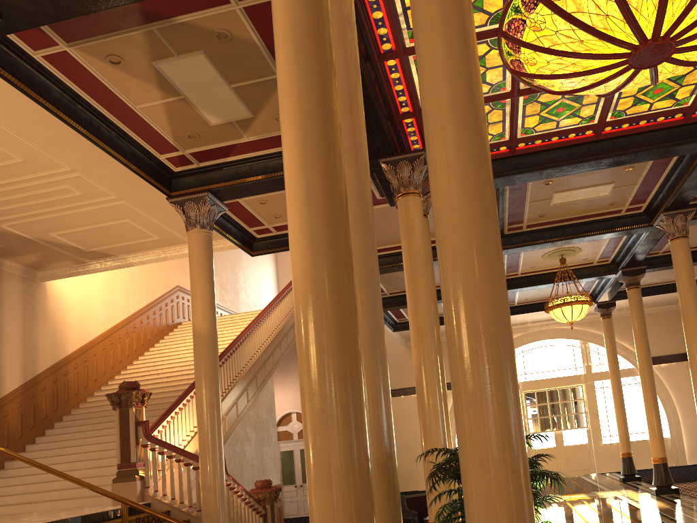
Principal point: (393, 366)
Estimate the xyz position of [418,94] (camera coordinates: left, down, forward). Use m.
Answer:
(-0.24, -3.36, 7.31)

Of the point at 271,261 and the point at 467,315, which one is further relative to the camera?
the point at 271,261

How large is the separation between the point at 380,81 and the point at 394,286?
923 cm

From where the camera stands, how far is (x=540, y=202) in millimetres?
11252

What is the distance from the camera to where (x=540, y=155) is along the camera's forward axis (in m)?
9.11

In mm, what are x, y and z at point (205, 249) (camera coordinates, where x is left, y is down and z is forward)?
(2807, -1726, 8702)

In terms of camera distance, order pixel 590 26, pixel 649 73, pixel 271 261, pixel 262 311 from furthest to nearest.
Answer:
pixel 271 261 → pixel 262 311 → pixel 649 73 → pixel 590 26

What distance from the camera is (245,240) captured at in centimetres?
1120

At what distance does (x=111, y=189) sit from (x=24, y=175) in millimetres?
1137

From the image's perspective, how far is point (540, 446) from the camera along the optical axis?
23.9 m

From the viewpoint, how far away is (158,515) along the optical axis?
6.30 meters

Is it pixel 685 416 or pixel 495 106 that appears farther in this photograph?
pixel 685 416

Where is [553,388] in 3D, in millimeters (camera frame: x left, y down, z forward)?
(-6448, 872, 24009)

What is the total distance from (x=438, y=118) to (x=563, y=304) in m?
11.5

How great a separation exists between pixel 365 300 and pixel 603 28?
12.9 feet

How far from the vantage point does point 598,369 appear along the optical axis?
2386 cm

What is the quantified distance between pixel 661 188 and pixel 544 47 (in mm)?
6078

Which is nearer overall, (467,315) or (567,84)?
(467,315)

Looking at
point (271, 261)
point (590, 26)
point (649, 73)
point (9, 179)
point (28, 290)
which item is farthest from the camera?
point (271, 261)

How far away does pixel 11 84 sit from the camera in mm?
5887

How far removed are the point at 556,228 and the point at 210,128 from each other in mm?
7704

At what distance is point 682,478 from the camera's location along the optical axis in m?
18.2

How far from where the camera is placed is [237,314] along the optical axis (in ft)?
57.8
